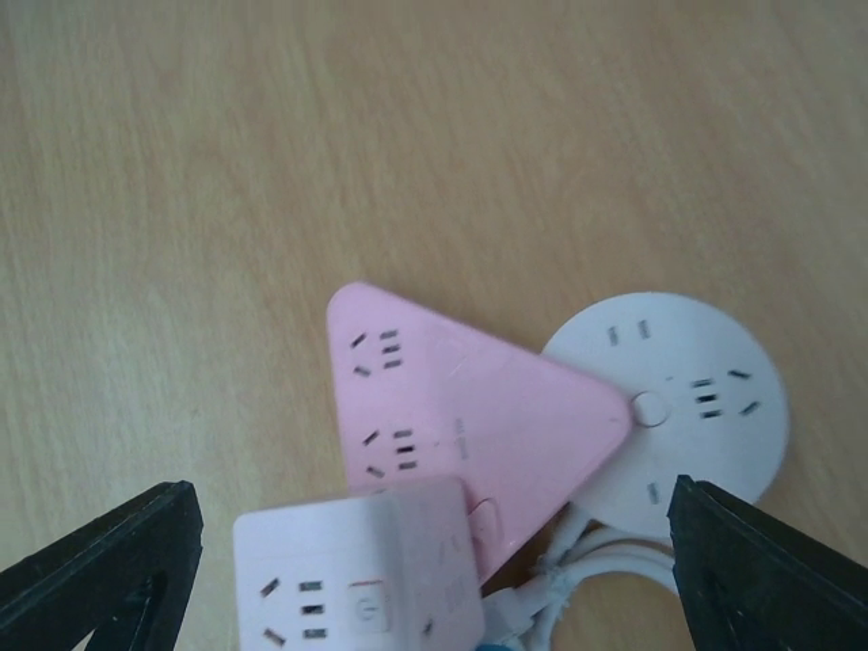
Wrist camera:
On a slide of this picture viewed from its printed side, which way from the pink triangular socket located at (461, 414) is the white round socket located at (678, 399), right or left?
right
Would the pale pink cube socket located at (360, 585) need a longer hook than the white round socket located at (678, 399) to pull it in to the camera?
no
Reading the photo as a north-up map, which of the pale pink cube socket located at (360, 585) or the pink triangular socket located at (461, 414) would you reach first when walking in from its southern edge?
the pale pink cube socket
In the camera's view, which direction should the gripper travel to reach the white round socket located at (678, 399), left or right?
right
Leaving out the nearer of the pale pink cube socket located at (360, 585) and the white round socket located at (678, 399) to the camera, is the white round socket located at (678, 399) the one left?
yes
